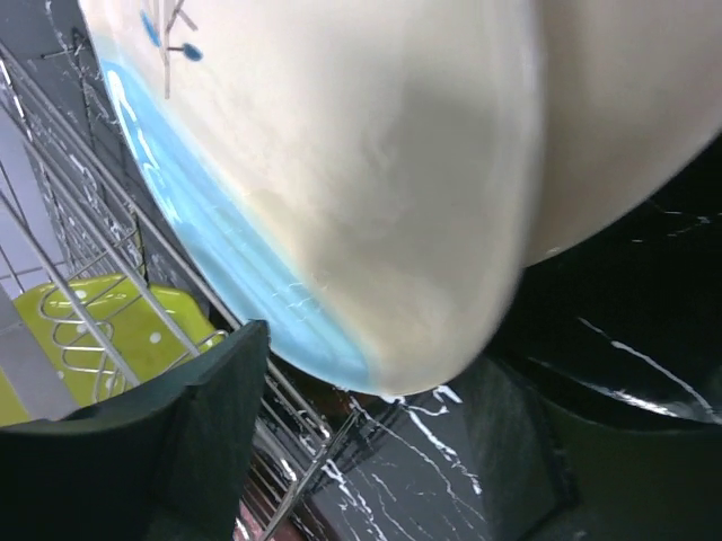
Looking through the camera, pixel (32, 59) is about 36 centimetres away.
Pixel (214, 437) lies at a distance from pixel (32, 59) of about 42 centimetres.
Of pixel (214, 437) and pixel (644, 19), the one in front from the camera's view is pixel (644, 19).
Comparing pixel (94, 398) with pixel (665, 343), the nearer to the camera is pixel (665, 343).
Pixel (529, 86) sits 9 centimetres from the camera.
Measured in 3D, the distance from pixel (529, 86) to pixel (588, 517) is 8 centimetres.
